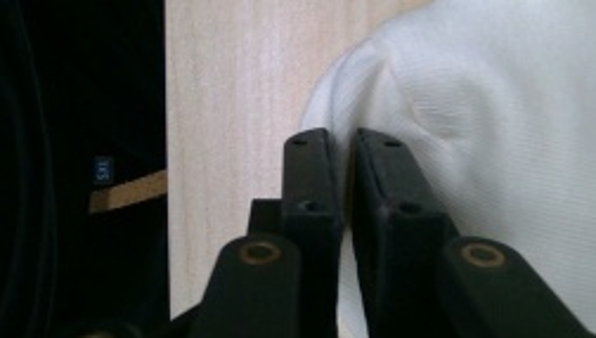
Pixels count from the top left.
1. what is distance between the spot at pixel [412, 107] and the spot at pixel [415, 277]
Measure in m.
0.040 m
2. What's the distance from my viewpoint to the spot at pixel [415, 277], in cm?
6.7 cm
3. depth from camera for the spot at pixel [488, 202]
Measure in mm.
99 mm
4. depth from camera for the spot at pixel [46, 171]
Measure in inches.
9.1 in
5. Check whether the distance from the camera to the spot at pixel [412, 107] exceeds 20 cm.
No
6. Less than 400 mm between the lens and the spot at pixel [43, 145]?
Yes
